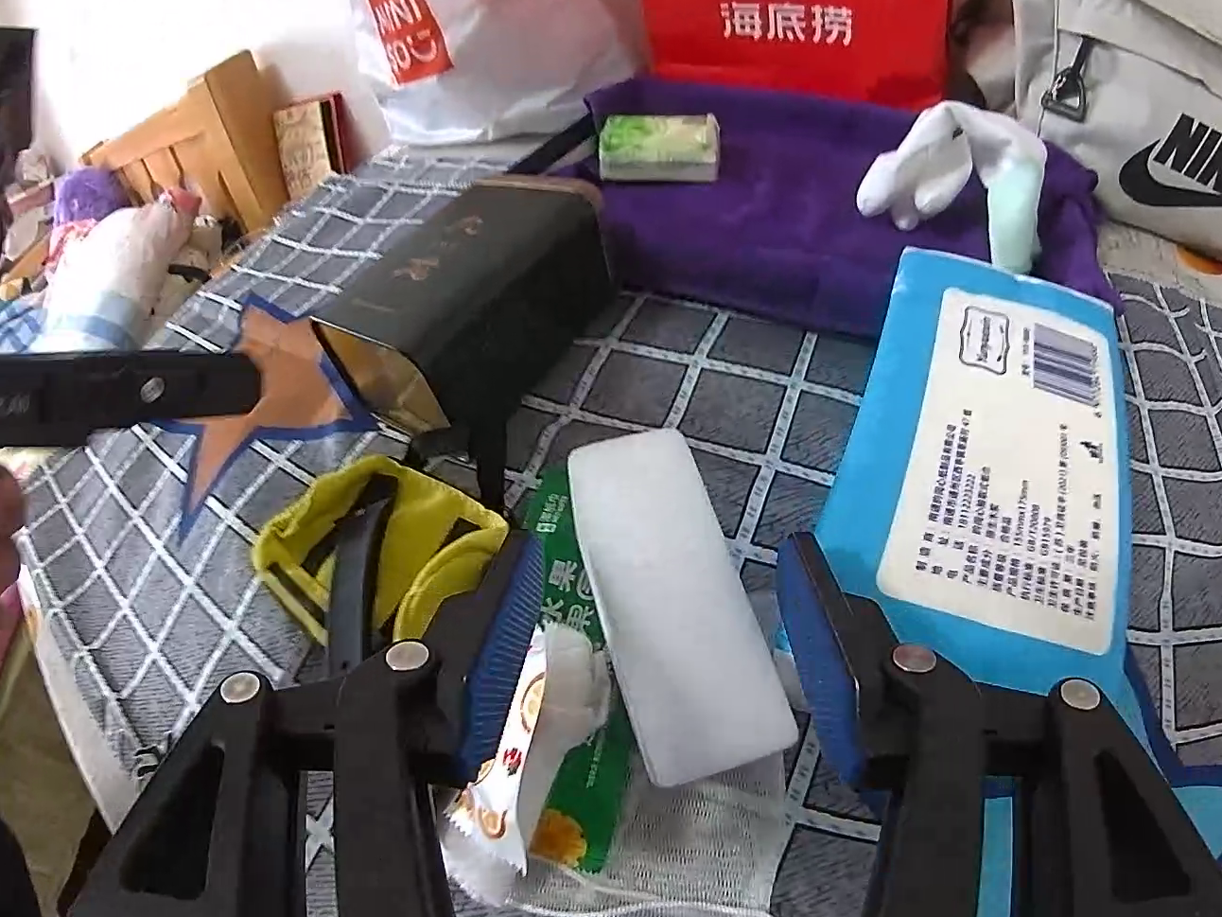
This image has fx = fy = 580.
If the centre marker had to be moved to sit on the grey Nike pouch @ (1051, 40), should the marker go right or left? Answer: right
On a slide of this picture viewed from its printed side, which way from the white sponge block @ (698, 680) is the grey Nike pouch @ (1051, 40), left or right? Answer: right
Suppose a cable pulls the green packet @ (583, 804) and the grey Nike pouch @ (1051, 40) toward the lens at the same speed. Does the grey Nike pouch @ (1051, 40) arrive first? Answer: no
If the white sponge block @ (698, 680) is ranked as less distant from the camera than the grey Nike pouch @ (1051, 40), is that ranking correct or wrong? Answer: correct
